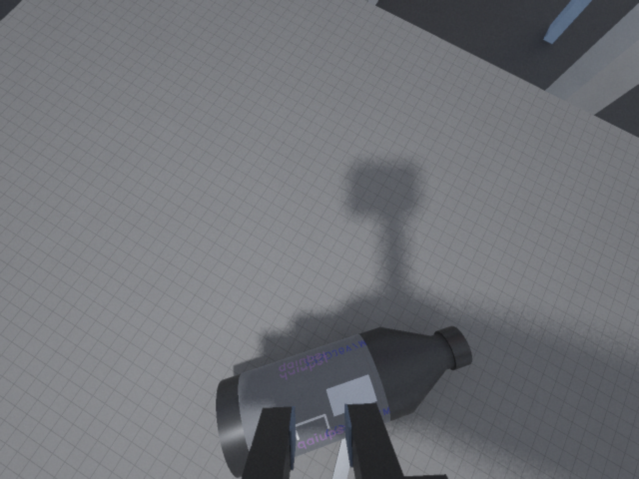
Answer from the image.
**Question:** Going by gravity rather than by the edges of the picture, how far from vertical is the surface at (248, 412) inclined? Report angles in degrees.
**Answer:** 70°.

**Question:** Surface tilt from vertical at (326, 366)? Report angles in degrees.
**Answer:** 49°.

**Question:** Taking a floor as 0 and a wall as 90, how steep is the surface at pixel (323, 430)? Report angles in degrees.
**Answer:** 29°.

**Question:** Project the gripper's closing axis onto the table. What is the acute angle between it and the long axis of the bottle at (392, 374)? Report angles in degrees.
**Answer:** 15°.

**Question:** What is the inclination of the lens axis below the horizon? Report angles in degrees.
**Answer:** 76°.

